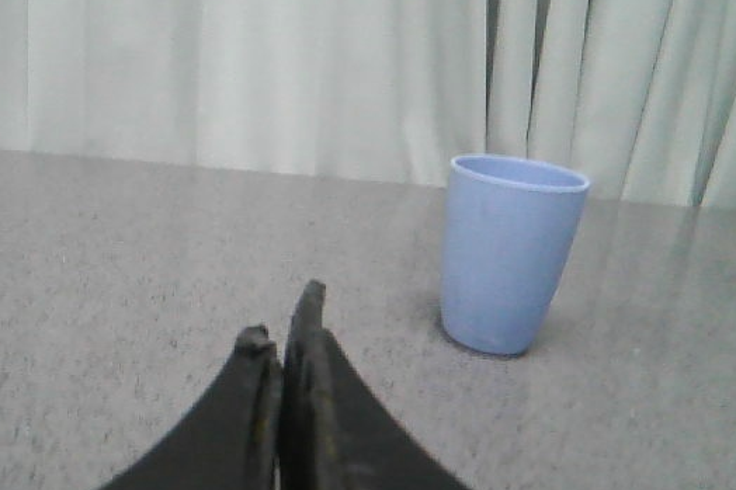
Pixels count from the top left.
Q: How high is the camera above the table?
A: 18.5cm
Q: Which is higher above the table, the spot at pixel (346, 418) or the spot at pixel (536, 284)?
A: the spot at pixel (346, 418)
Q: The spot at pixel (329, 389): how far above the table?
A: 13.7cm
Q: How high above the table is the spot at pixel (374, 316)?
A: 0.0cm
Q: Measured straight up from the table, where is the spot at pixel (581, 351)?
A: 0.0cm
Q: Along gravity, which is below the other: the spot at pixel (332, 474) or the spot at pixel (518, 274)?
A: the spot at pixel (518, 274)
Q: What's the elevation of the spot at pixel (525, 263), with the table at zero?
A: 6.4cm
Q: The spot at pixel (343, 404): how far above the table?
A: 13.8cm
